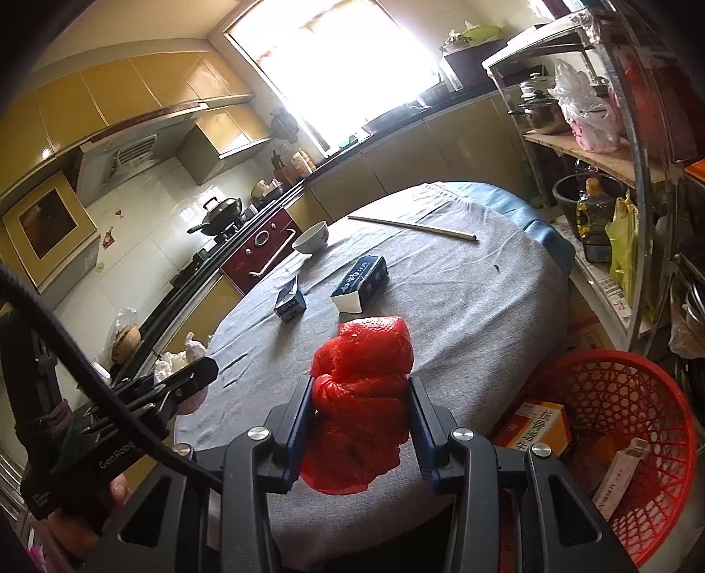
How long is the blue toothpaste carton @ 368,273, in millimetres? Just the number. 104
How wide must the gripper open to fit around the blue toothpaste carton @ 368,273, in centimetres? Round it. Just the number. 5
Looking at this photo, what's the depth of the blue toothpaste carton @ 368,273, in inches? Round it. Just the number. 15
